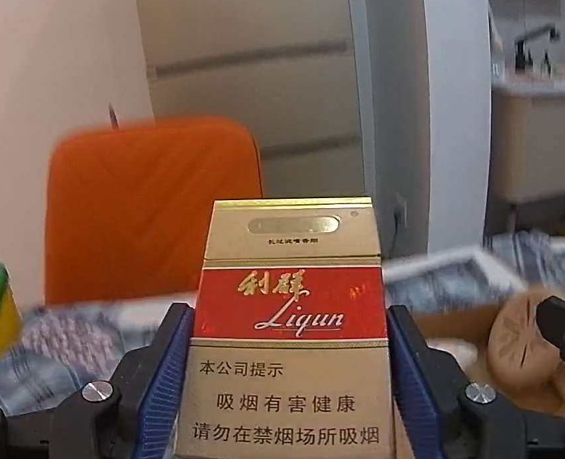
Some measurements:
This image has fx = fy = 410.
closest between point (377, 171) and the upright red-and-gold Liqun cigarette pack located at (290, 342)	the upright red-and-gold Liqun cigarette pack located at (290, 342)
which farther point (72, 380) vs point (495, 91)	point (495, 91)
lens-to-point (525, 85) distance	116.1cm
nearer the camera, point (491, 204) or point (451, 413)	point (451, 413)
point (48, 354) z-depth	31.5cm
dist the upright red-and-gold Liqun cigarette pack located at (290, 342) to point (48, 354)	31.0cm
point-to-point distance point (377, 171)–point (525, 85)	69.9cm
